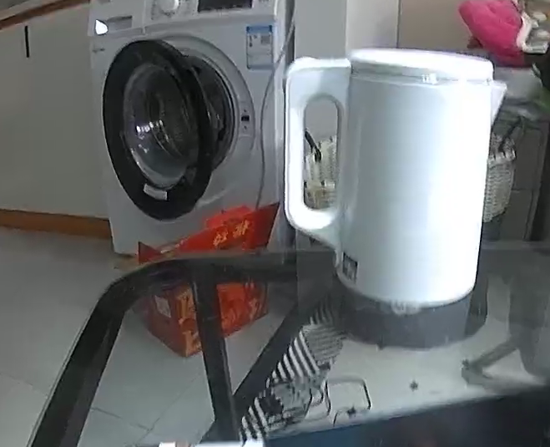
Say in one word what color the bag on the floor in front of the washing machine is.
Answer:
Red
Could you estimate how far the spot at (39,42) is from the camera, in millimeters?
Answer:
1588mm
need distance the white kettle seen at (405,175) to the spot seen at (446,443)
Measure in millimeters.
Answer:
247mm
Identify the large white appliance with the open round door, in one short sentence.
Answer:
It is a front-loading washing machine.
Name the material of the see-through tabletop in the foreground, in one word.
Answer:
Glass
The spot at (320,268) vs the white kettle seen at (405,175): how much deeper into the scene is the first, in millimeters?
Answer:
108mm
Which of the spot seen at (446,443) and the spot at (497,205) is at the front, depth-wise?
Answer:
the spot seen at (446,443)
